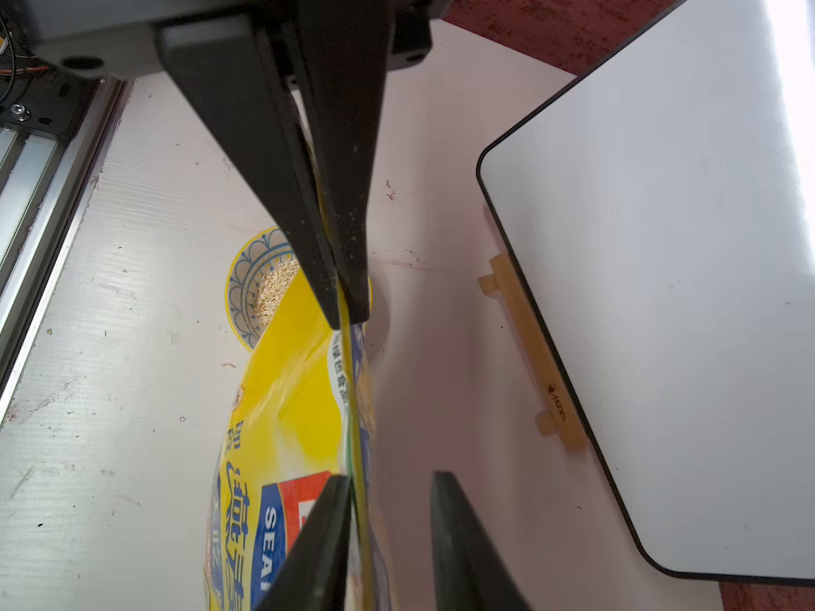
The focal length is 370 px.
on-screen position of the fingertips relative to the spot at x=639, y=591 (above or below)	above
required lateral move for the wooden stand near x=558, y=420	right
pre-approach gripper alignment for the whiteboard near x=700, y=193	right 247 mm / up 18 mm
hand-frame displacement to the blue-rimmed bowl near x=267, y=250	left 108 mm / down 32 mm / forward 242 mm
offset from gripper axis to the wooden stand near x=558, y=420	right 166 mm / down 183 mm
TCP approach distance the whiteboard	232 mm
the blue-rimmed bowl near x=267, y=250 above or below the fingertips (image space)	above
